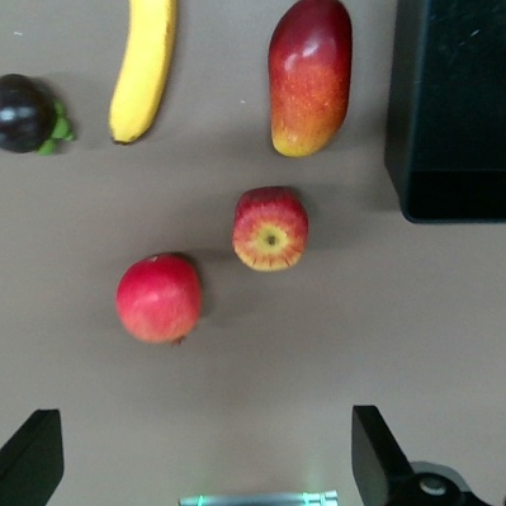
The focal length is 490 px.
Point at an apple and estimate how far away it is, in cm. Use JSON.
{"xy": [269, 233], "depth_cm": 39.9}
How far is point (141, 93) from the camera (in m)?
0.385
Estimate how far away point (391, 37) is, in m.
0.395
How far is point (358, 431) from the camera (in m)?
0.142
